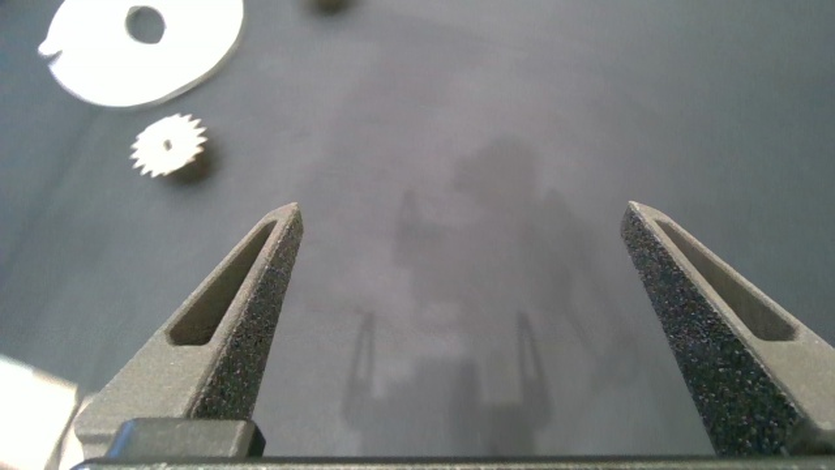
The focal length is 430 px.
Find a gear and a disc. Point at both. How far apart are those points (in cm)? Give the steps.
Gear: at (171, 144), depth ≈ 29.5 cm
Disc: at (196, 59), depth ≈ 32.8 cm
Offset in the image plane ≈ 7.3 cm
Depth offset = 32.8 − 29.5 = 3.3 cm
Straight-line distance = √(offset in the image plane² + depth offset²) = √(7.3² + 3.3²) = 8.0 cm
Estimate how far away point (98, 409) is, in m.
0.066
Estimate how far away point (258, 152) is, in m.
0.312
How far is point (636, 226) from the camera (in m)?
0.118
